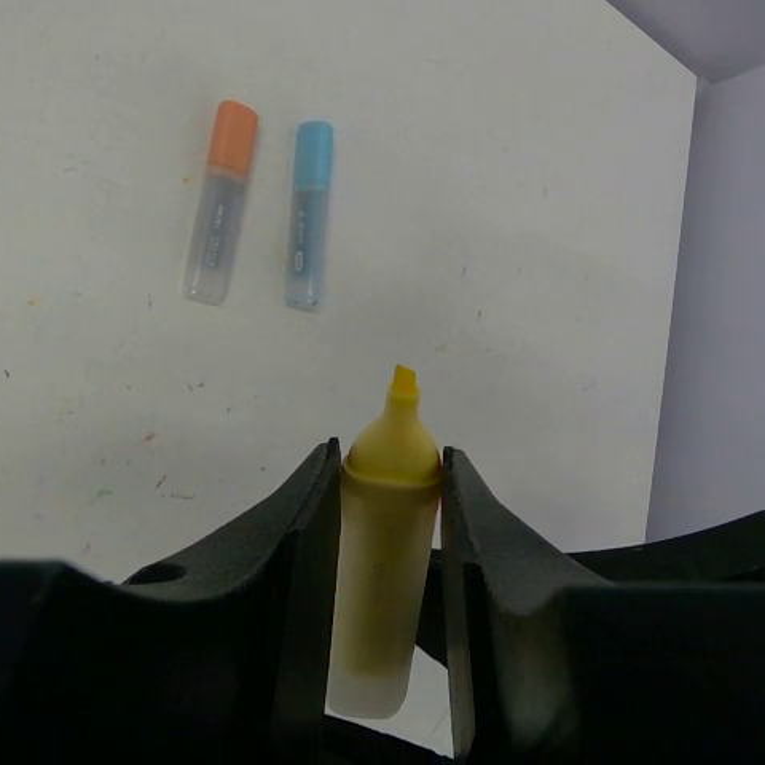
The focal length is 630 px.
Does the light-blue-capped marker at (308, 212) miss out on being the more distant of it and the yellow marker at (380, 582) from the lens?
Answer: no
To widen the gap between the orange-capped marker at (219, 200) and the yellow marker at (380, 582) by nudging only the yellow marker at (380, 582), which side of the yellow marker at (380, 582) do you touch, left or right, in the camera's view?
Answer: left
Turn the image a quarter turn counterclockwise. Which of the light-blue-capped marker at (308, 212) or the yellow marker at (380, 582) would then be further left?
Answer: the light-blue-capped marker
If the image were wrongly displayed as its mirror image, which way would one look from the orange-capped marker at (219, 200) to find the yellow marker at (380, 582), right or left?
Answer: left
